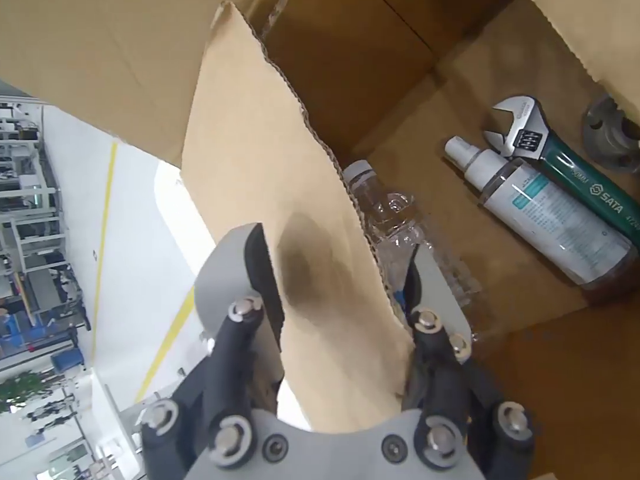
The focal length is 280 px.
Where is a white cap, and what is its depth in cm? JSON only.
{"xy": [480, 164], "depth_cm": 21.4}
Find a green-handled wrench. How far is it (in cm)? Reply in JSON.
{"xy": [529, 138], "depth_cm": 19.1}
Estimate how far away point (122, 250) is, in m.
2.492
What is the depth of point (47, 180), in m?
3.502
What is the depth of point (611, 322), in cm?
17.3
